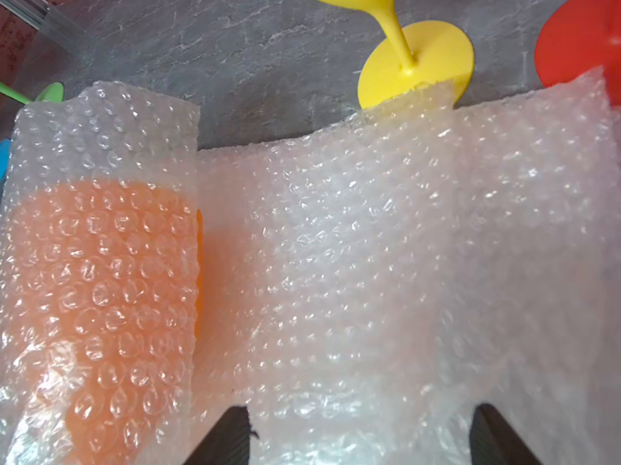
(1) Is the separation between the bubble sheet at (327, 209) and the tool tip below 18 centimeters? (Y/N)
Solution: Y.
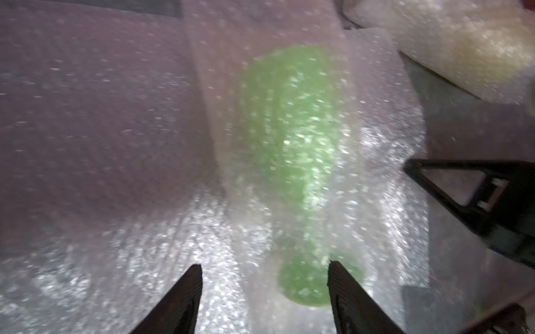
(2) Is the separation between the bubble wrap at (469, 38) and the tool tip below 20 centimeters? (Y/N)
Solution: N.
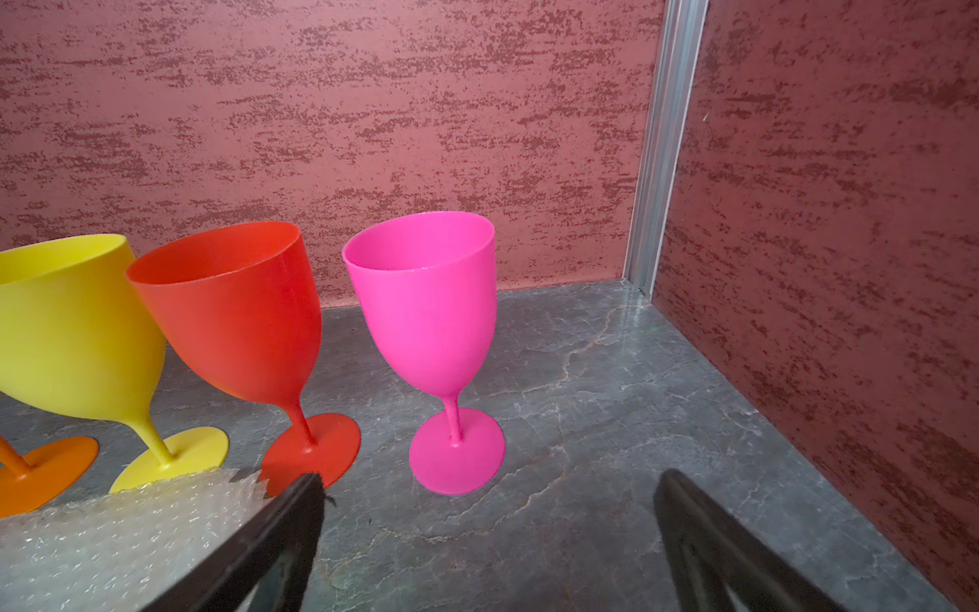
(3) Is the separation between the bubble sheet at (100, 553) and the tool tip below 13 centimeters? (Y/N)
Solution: N.
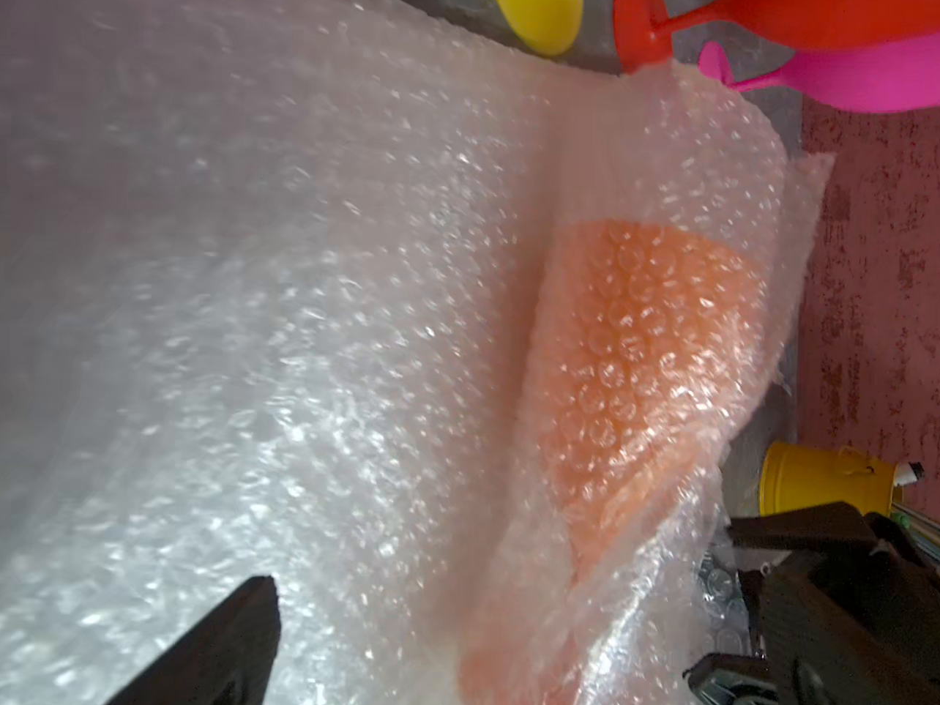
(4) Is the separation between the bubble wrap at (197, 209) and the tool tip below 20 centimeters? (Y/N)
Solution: Y.
